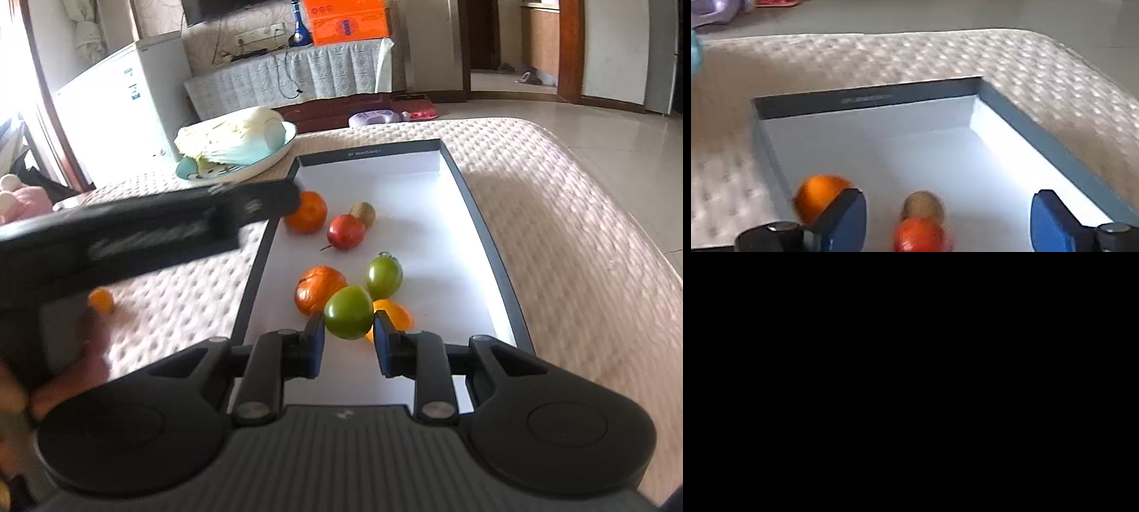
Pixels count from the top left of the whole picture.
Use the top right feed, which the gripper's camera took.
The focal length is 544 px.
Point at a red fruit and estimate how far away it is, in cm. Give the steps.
Pixel: (923, 245)
Opposite edges: (893, 246), (952, 246)
Size in pixels = 952 - 893 = 59 px
Physical size ≈ 3.0 cm
Depth = focal length · physical size / size in pixels = 544 · 3.0 / 59 = 27.7 cm
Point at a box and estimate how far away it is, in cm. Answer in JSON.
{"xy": [1023, 129], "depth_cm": 36.2}
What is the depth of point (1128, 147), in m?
0.43
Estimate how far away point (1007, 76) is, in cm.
51.6
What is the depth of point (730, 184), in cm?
30.4
